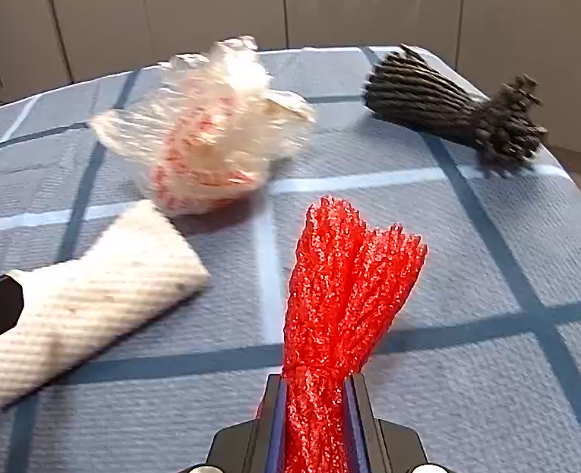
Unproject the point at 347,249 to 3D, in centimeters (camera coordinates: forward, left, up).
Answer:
(13.9, -1.7, -0.4)

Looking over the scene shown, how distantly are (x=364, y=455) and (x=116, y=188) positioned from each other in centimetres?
22.2

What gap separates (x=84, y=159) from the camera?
286 mm

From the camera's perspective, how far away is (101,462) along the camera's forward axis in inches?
5.44

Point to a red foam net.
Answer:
[339, 292]

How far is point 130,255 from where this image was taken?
18.3cm

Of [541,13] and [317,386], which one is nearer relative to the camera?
[317,386]

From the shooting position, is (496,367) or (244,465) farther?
(496,367)

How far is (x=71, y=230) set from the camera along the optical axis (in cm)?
23.5

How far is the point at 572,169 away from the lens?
1048 mm

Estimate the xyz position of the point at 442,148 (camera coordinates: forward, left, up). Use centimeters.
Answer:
(26.4, -8.9, 5.3)

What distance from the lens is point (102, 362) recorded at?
0.560ft

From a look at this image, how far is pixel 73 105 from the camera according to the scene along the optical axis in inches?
13.92

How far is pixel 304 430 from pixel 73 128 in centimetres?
30.0

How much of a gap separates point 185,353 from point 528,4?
1.035 meters

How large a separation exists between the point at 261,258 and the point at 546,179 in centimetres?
16.7

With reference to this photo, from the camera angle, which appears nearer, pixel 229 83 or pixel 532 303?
pixel 532 303

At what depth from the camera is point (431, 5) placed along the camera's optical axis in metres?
0.937

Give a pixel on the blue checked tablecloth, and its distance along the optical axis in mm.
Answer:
(575, 383), 143 mm
